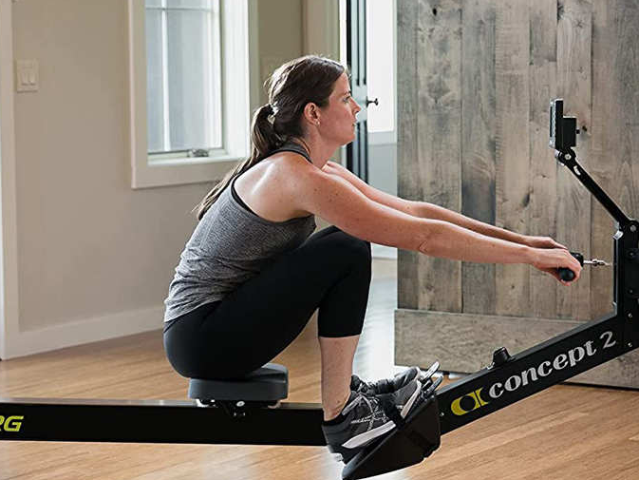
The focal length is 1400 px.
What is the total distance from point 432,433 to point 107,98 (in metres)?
3.19

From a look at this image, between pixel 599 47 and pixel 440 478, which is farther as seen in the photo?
pixel 599 47

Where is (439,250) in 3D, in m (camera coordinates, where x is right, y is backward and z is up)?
(0.26, -3.01, -0.02)

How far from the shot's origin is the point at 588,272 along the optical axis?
4791 mm

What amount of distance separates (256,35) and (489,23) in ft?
6.28

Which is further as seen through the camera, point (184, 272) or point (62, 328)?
point (62, 328)

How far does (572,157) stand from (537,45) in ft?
5.60

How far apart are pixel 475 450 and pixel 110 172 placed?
2.57 metres

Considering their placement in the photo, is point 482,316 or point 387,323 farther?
point 387,323

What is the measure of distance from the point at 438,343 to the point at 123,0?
205 cm

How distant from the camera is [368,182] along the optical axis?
849 cm

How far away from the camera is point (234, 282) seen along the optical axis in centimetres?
317

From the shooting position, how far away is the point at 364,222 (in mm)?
3041

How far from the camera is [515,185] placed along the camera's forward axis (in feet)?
16.1

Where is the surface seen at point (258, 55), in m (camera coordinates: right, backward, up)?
(-0.28, -6.61, 0.86)

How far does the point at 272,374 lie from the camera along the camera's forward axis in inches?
125

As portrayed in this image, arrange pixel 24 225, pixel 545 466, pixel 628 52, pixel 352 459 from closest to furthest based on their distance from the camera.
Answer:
pixel 352 459 < pixel 545 466 < pixel 628 52 < pixel 24 225

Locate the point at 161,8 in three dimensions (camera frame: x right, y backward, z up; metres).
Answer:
(-0.69, -6.22, 1.02)

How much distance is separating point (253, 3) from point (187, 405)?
12.1 ft

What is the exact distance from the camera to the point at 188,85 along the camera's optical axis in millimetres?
6411

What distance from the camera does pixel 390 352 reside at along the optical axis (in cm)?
562

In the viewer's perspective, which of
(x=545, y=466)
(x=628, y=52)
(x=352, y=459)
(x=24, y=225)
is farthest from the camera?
(x=24, y=225)

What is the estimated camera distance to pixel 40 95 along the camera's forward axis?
561cm
